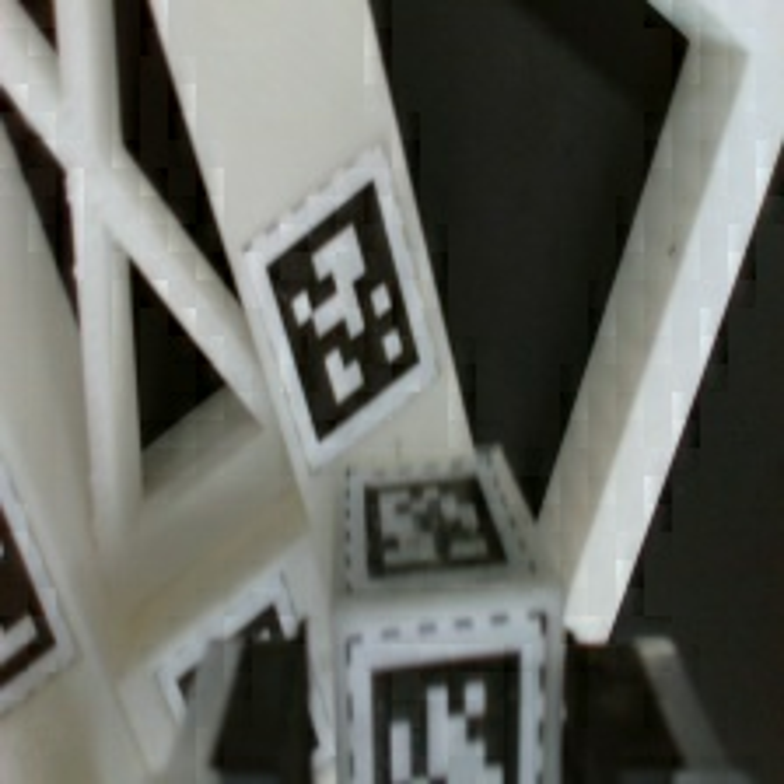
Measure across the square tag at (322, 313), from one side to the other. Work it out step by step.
True size ≈ 2.6 cm
Edges: (264, 328), (417, 291)
Size in the image = √((417 - 264)² + (328 - 291)²) = 157 px
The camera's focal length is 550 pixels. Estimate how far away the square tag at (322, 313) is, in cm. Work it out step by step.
Distance = focal length × true size / size in the image = 550 × 2.6 / 157 = 9.1 cm
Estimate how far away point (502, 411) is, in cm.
21.3
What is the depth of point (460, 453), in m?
0.100
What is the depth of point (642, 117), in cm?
19.5
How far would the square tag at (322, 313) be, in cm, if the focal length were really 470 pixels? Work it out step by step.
Distance = focal length × true size / size in the image = 470 × 2.6 / 157 = 7.8 cm
